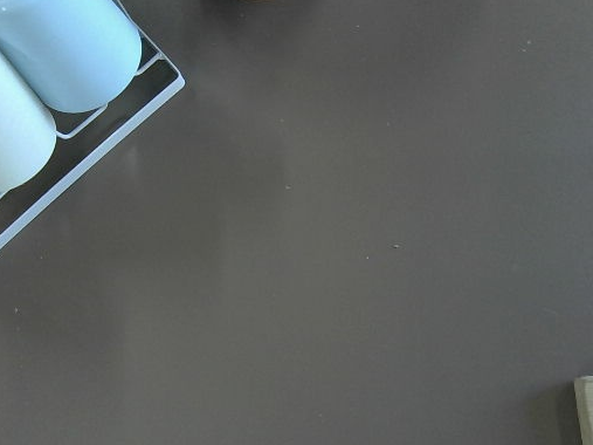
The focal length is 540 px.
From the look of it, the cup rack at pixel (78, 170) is 16 inches from the camera.
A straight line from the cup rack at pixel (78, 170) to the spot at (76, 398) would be 7 inches long.
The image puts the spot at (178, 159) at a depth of 16 inches.
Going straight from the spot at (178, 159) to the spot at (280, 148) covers 3 inches.
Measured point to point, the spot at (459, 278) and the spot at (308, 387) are 5 inches apart.
